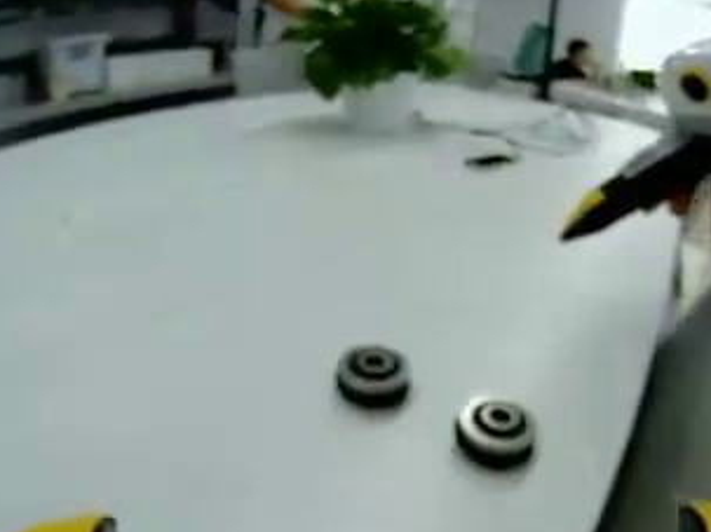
Prompt: The small metal wheel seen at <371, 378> stays put while the leafy plant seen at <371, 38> is moved to it. Is that move closer to the camera or farther from the camera?
Response: closer

Prompt: Camera-relative depth: does the small metal wheel move closer or farther to get to the white pot seen at <383, 111>?
Response: farther

Prompt: For moving the leafy plant to the small metal wheel, state the direction in the image: up or down.
Response: down

